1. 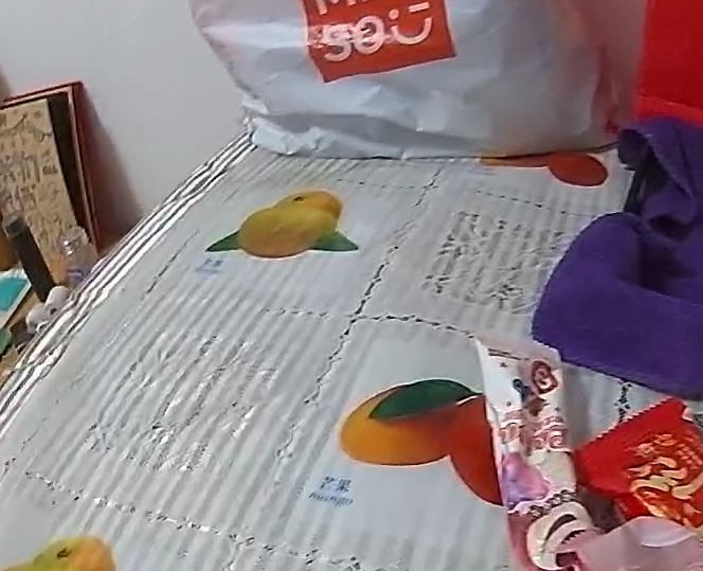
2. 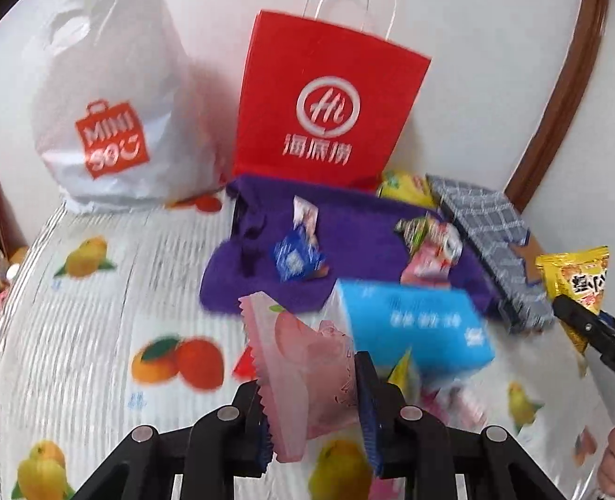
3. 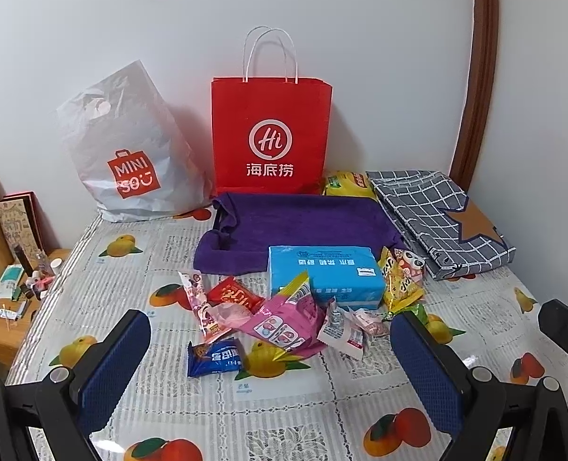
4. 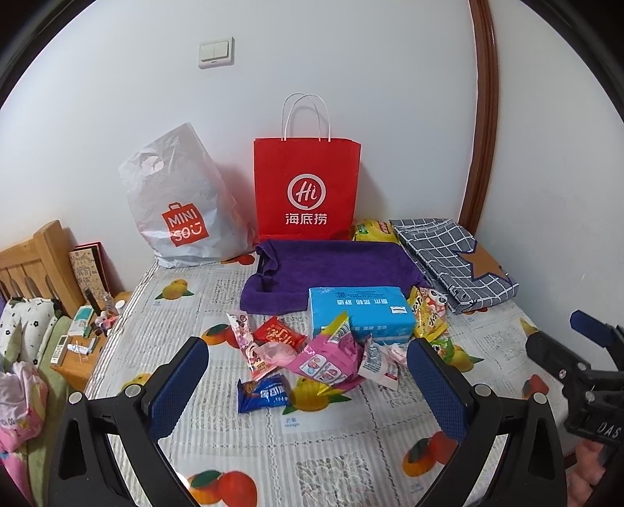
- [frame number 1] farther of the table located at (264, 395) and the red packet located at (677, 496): table
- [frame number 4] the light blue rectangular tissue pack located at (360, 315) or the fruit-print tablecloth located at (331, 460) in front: fruit-print tablecloth
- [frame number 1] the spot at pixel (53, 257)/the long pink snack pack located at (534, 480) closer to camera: long pink snack pack located at (534, 480)
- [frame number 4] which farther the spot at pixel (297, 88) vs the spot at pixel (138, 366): spot at pixel (297, 88)
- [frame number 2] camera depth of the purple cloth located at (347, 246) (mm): 378
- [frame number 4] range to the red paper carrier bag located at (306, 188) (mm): 508
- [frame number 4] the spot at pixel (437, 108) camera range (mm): 510
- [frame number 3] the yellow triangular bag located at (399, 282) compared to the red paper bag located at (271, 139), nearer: yellow triangular bag
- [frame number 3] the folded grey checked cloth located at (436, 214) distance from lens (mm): 608
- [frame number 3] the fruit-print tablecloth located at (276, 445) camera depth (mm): 231
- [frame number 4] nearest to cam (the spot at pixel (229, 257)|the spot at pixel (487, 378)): spot at pixel (487, 378)
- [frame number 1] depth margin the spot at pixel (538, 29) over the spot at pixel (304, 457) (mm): 122
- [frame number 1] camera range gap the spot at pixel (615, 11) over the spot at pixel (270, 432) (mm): 192
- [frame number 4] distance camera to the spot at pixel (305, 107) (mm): 495
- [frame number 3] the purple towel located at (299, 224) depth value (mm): 579
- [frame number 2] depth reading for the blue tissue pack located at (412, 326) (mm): 221
